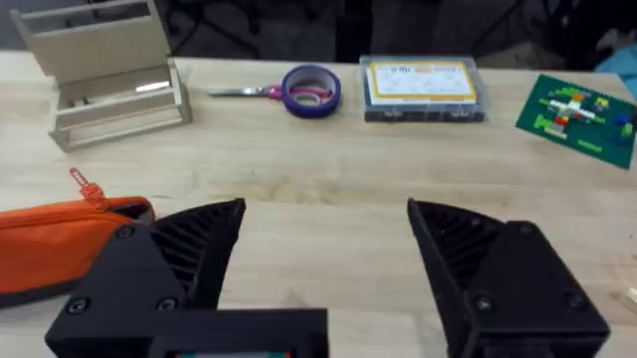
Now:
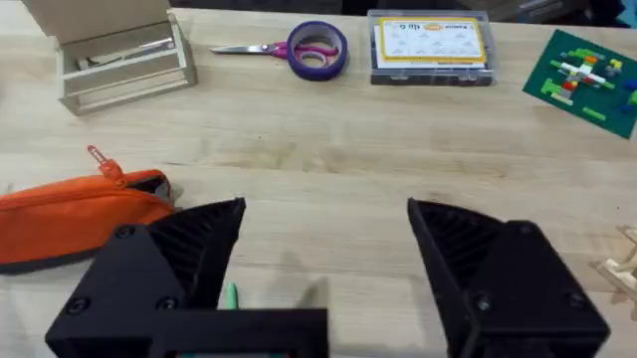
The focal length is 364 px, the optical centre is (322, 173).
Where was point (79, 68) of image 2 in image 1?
[74, 106]
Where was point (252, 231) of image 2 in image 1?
[244, 264]
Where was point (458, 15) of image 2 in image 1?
[446, 59]
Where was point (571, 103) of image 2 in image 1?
[565, 137]
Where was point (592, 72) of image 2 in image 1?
[581, 108]
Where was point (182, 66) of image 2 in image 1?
[178, 103]
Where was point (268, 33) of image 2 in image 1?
[264, 78]
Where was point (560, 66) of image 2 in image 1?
[549, 103]
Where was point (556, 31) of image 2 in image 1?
[541, 75]
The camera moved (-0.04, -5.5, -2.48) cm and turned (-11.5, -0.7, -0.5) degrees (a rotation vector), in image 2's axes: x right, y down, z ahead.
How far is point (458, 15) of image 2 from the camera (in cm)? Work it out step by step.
Match in image 1: (446, 59)
Lens distortion: small
With the camera's turn undone = (446, 59) rotated by (11.5, 0.7, 0.5) degrees = (464, -27)
Disparity in y = -27 - 15 = -42 px
Pixels from centre = -27 - 173 = -200 px
Depth = (focal length * move down - pixels from centre * move ahead) / disparity = (364 * (-5.5) - (-200) * (-2.48)) / (-42) = (-2002 - 496) / (-42) = -2498 / (-42) = 59.5 cm
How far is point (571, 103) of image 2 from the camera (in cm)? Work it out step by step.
Match in image 1: (565, 137)
Lens distortion: small
With the camera's turn undone = (565, 137) rotated by (11.5, 0.7, 0.5) degrees = (582, 62)
Disparity in y = 62 - 103 = -41 px
Pixels from centre = 62 - 173 = -111 px
Depth = (focal length * move down - pixels from centre * move ahead) / disparity = (364 * (-5.5) - (-111) * (-2.48)) / (-41) = (-2002 - 275.28) / (-41) = -2277.28 / (-41) = 55.5 cm
